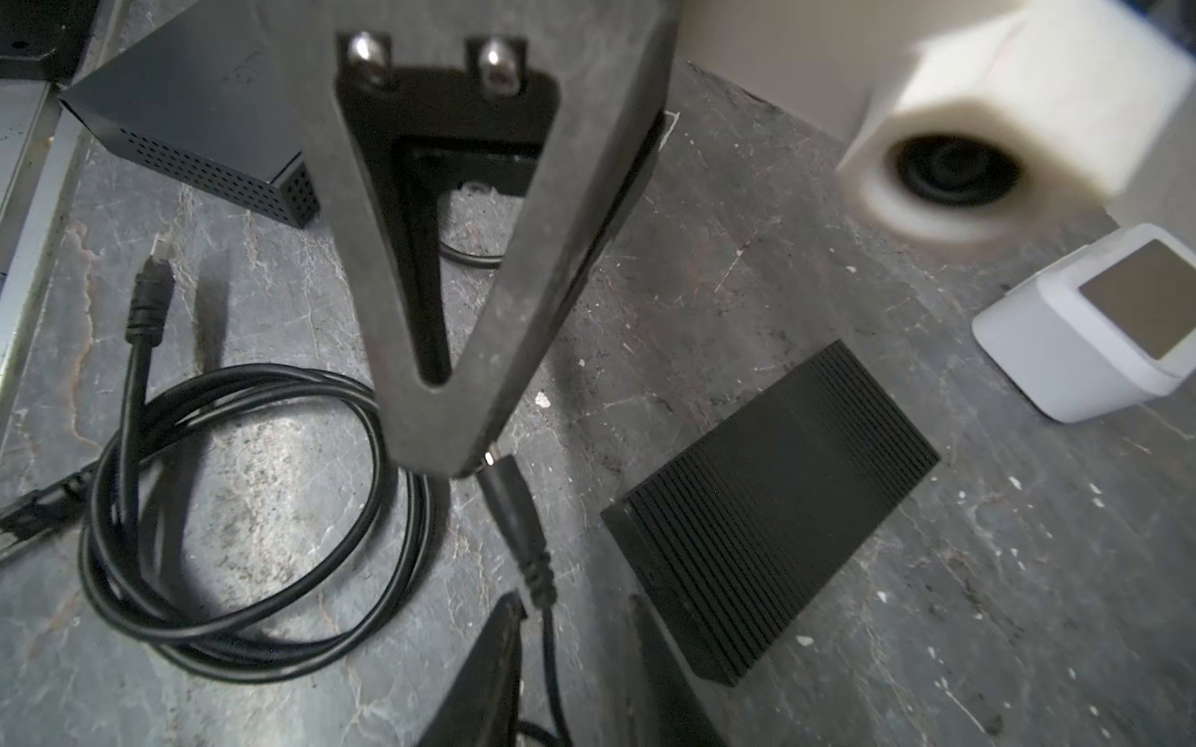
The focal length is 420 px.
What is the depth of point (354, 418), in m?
0.175
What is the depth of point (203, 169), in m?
0.189
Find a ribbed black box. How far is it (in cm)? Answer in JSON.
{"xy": [770, 511], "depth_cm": 16.3}
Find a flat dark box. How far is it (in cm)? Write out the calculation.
Pixel: (194, 129)
Edge pixels: (145, 38), (261, 214)
Apparent span = sqrt((261 - 145)^2 + (214 - 38)^2) = 211 px
Actual span ≈ 10.2 cm
Depth = focal length * actual span / apparent span = 420 * 10.2 / 211 = 20.3 cm
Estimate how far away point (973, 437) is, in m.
0.231
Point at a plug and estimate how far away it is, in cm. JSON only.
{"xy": [511, 511], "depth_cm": 7.6}
